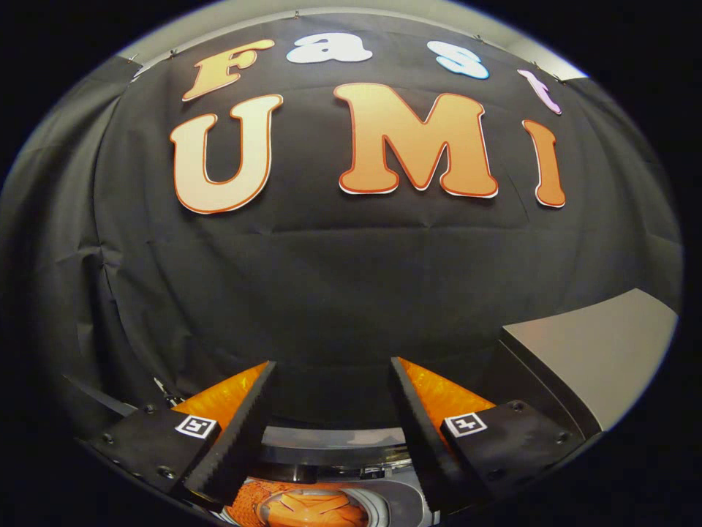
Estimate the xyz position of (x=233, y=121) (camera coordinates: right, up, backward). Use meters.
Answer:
(-0.242, 0.354, -0.379)

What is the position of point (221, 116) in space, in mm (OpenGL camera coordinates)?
(-276, 382, -375)

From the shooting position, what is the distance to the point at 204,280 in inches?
17.80

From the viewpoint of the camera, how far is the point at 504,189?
16.21 inches

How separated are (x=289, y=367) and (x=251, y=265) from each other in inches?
10.80

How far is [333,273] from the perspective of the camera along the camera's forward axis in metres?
0.44

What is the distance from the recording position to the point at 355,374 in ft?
1.58

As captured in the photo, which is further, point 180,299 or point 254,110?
point 180,299

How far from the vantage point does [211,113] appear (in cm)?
37.1

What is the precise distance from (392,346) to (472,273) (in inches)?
9.35

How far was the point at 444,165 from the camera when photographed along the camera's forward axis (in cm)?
39.9

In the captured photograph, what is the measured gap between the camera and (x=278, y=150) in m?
0.39

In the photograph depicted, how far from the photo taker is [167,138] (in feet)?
1.25

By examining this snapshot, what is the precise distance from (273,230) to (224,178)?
17.0 centimetres

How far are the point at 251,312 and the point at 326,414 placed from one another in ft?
1.21
